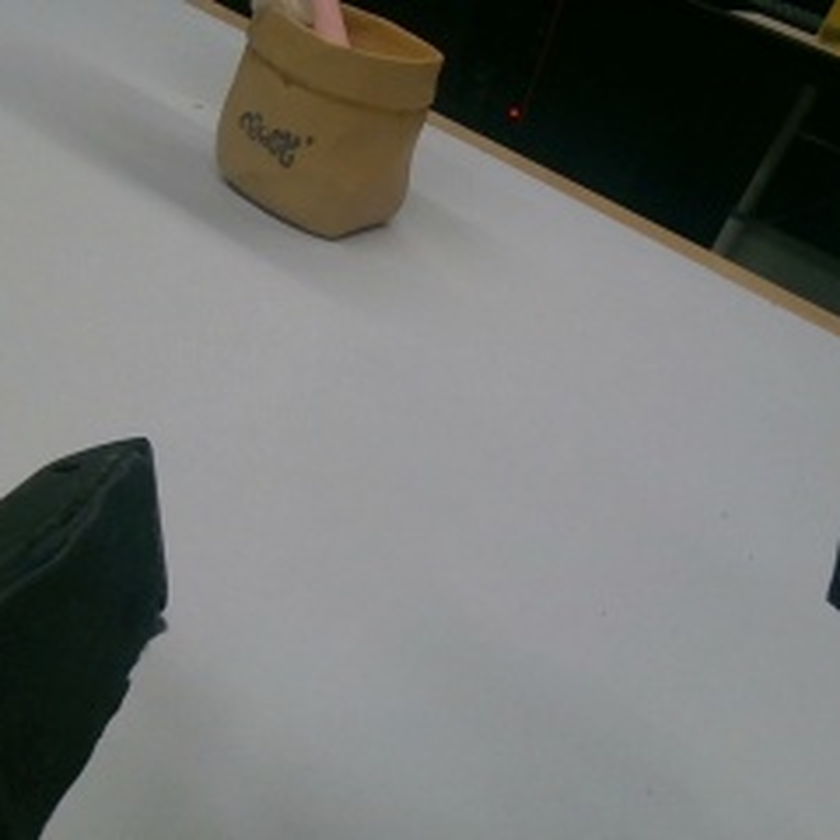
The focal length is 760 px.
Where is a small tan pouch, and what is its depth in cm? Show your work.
Pixel: (327, 103)
Opposite edges: (233, 88), (413, 146)
Size in pixels = √((413 − 233)² + (146 − 88)²) = 189 px
True size ≈ 7.6 cm
Depth = focal length × true size / size in pixels = 760 × 7.6 / 189 = 30.6 cm
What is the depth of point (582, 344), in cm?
31.6
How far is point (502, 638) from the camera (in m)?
0.181
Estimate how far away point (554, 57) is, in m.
1.845
